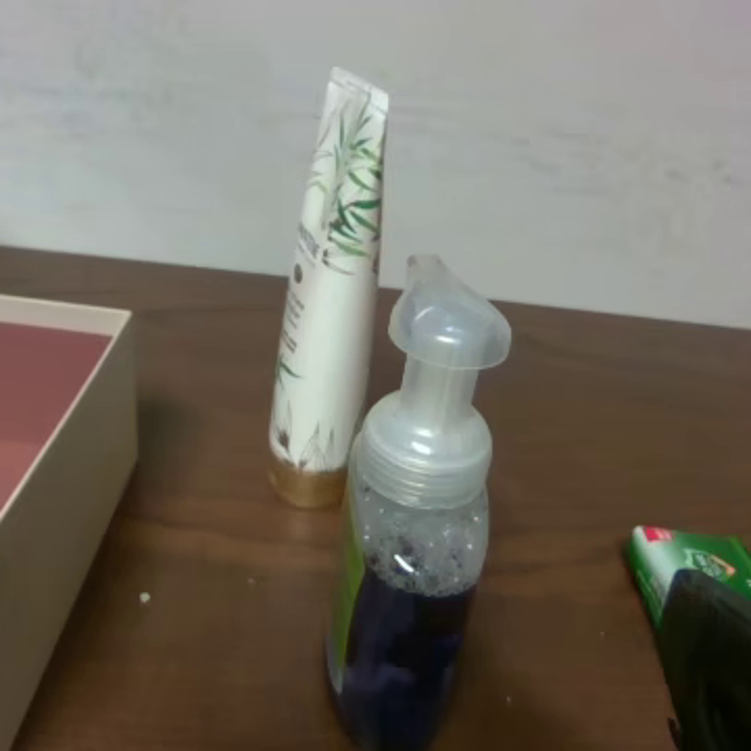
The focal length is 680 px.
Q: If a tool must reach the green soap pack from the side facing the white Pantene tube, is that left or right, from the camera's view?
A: left
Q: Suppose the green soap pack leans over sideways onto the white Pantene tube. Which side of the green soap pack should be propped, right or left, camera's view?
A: left
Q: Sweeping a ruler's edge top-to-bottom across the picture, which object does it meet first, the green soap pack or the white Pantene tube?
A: the white Pantene tube
